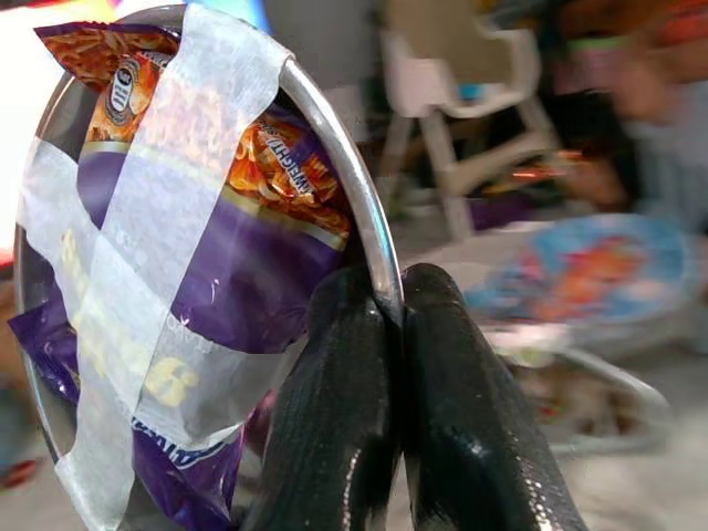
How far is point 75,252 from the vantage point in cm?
13.7

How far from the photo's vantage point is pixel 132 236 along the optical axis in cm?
11.8

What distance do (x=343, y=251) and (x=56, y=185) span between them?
0.355 feet

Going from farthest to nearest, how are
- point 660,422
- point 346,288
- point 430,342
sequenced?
1. point 660,422
2. point 346,288
3. point 430,342

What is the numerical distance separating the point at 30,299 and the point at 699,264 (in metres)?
0.995

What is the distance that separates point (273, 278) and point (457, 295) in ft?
0.153

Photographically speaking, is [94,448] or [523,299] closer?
[94,448]

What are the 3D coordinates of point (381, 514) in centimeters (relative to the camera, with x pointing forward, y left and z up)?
(6.1, -0.4, -3.5)

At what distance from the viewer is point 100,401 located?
13.6cm

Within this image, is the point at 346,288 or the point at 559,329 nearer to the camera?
the point at 346,288

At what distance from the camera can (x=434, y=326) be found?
7.0 centimetres

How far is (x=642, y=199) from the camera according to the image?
1027 millimetres

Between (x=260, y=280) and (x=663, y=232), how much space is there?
3.227ft

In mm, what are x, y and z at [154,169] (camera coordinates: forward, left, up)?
(111, 51, 23)

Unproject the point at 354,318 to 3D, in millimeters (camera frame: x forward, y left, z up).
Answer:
(74, 0, -10)

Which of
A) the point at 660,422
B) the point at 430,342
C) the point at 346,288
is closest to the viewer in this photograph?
the point at 430,342

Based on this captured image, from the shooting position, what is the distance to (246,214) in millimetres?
103

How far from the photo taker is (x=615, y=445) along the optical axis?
2.795ft

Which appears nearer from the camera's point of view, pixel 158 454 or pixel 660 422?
pixel 158 454

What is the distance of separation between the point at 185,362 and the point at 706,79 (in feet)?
3.415

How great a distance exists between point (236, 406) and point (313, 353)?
0.196ft

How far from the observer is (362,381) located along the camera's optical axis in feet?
0.199

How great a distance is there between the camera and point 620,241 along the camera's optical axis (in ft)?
3.047
